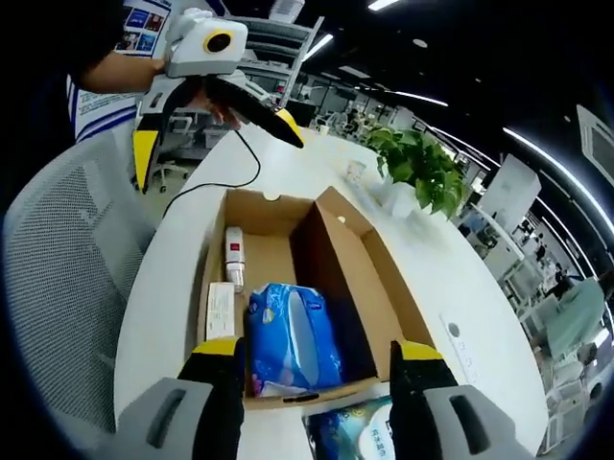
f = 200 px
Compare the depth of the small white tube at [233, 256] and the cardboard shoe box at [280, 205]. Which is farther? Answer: cardboard shoe box
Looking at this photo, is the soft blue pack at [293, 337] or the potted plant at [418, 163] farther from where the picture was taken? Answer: potted plant
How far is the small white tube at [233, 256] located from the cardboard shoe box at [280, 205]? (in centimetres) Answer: 11.7
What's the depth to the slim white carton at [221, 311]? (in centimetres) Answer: 17.5
